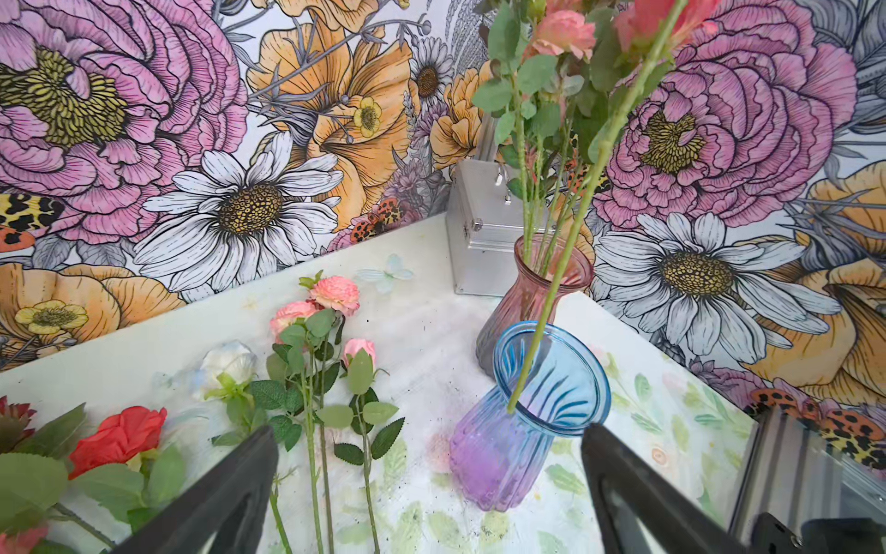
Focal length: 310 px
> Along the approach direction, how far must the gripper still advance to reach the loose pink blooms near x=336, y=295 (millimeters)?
347
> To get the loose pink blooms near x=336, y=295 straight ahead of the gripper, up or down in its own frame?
down
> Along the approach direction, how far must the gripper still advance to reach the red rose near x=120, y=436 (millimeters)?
161
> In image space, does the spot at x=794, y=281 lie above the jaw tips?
yes
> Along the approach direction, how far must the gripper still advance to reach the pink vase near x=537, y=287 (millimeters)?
263
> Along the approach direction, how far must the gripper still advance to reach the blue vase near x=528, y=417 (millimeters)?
99
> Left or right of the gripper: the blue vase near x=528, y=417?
right
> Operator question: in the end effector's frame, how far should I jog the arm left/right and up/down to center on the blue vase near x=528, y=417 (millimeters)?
71 right, 111 down
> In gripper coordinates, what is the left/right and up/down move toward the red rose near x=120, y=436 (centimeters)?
34.0 left, 21.7 down
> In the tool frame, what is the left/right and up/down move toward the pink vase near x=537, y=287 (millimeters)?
126 right, 101 down
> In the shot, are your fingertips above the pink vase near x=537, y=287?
no
